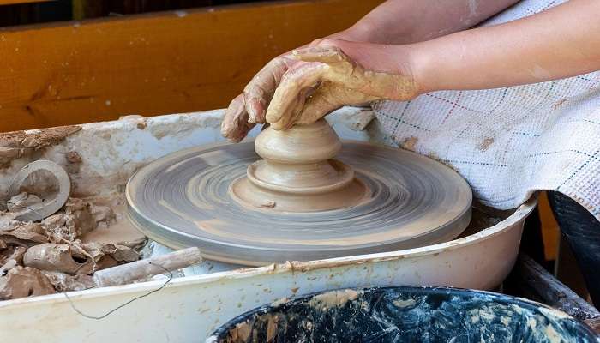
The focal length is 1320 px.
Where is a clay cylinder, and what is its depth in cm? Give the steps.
Position in the image: (147, 267)
Endpoints: (93, 280), (200, 254)
Size in the image = √((200 - 93)² + (280 - 254)²) = 110 px
Actual size ≈ 9.4 cm
Distance from the camera = focal length · actual size / size in the image = 1320 · 9.4 / 110 = 112.8 cm
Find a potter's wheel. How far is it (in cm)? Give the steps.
Position in the image: (296, 236)
Endpoints: (129, 207), (468, 207)
Size in the image = 468 - 129 = 339 px
Actual size ≈ 33.2 cm
Distance from the camera = focal length · actual size / size in the image = 1320 · 33.2 / 339 = 129.3 cm
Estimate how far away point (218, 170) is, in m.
1.391
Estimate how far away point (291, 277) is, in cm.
112.6
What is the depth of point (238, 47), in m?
1.833
